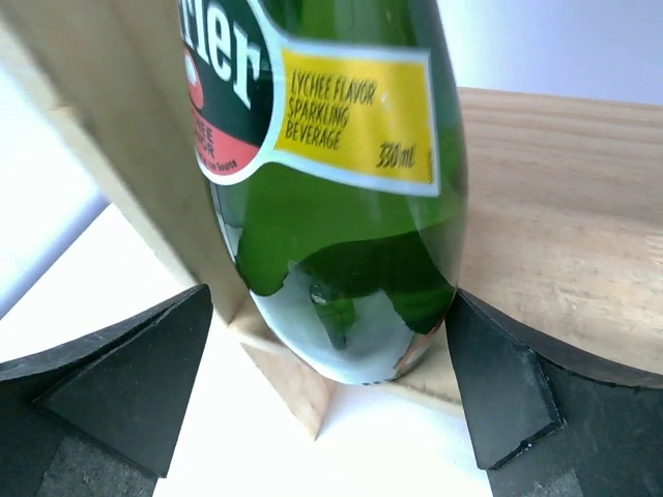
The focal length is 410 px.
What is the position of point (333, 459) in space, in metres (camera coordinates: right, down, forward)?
(-0.006, 0.171, 0.325)

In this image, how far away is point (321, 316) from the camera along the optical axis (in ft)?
0.343

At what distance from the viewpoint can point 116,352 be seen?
89mm

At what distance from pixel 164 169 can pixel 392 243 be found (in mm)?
74

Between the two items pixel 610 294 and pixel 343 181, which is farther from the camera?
pixel 610 294

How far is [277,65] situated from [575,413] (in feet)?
0.243

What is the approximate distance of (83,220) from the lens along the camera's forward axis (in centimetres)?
54.1

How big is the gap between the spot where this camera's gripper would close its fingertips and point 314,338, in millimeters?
36

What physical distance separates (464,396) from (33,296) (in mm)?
524

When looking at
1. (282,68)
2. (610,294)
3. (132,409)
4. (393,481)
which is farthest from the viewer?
(393,481)

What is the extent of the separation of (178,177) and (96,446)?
7.6 cm

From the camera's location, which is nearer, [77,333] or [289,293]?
[289,293]

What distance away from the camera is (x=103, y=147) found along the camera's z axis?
0.331 feet

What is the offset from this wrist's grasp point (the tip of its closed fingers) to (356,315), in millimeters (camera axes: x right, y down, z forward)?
(10, -1, -46)

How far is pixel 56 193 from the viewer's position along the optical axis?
0.509 metres

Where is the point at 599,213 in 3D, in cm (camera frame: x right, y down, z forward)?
(11.6, -1.5, 18.1)

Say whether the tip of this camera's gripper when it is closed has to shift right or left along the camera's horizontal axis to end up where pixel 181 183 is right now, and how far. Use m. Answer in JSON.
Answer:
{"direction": "left", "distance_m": 0.044}

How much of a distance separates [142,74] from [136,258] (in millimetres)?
430

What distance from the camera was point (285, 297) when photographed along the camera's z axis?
4.05 inches

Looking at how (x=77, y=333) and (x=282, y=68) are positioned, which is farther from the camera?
(x=77, y=333)

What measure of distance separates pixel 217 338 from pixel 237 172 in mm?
354

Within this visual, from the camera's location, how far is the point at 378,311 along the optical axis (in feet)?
0.338

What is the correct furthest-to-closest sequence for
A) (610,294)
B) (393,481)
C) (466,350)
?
(393,481) → (610,294) → (466,350)

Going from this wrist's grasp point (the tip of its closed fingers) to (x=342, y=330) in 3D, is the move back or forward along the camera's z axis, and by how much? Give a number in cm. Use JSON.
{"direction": "back", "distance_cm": 4.1}

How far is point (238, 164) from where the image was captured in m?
0.082

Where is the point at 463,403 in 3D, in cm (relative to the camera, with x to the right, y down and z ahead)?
(3.8, 4.8, 12.4)

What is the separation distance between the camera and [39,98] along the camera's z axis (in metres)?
0.091
